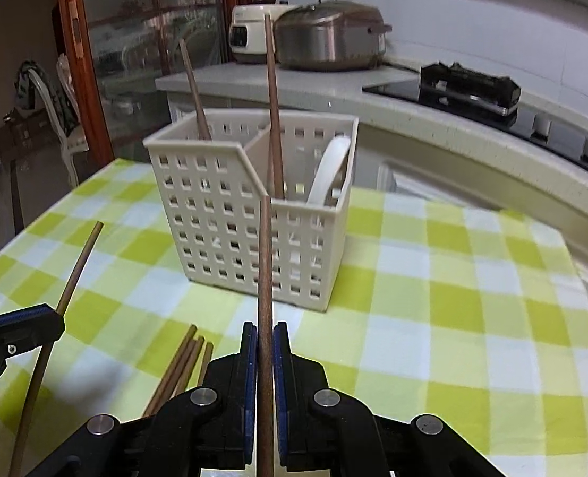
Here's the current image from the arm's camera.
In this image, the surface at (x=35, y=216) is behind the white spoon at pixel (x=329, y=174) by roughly 166.3 centimeters.
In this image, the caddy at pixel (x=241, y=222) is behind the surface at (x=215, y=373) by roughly 15.4 centimeters.
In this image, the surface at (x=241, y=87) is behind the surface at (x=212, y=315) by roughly 44.1 centimeters.
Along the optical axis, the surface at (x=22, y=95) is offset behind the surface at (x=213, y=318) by 117.5 centimeters.
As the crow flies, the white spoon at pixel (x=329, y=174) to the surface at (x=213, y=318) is 15.6 centimeters.
